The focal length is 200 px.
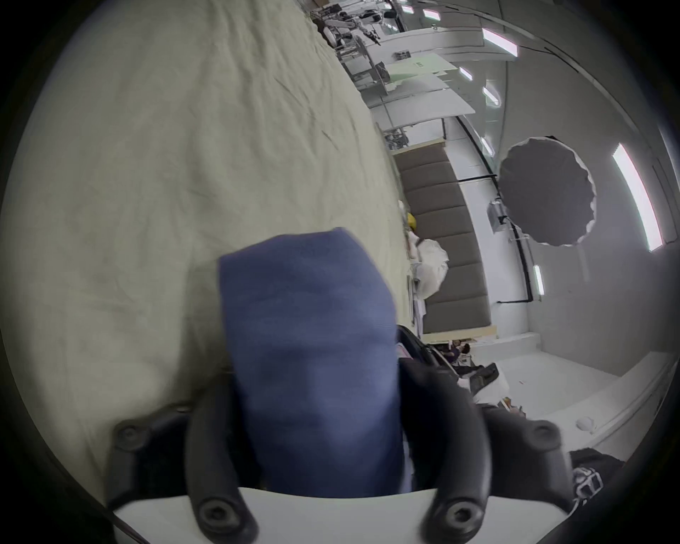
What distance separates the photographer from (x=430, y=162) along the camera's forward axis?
1018 mm

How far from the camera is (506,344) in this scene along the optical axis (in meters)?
4.094

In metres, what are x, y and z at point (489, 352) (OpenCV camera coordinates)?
(4.162, 2.230, 4.290)

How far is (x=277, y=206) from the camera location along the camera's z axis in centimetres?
11.9

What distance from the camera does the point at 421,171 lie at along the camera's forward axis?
3.401 ft

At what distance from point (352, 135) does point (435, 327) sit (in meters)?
0.880

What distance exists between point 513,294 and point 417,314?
6.173 m

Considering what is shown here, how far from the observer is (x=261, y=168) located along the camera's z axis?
0.355 feet

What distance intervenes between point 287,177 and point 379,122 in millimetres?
3190

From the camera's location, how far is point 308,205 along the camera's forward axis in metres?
0.153

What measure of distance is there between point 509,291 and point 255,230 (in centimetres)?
684.2

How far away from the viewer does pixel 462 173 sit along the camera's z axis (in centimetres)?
571.7

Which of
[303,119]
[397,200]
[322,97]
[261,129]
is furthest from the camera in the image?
[397,200]

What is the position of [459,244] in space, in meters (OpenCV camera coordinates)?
(0.600, -0.143, 0.893)

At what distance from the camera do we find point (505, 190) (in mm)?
1079

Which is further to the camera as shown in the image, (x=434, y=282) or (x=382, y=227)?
(x=434, y=282)

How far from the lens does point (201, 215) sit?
0.072m

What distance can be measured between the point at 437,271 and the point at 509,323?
606.0 cm

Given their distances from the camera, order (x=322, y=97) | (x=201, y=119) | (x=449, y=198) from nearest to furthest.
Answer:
(x=201, y=119) < (x=322, y=97) < (x=449, y=198)

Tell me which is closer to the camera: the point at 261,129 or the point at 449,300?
the point at 261,129

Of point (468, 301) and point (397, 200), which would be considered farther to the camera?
point (468, 301)

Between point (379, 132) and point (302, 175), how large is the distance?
991mm

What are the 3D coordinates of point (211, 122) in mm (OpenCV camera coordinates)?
(-69, -81, 73)
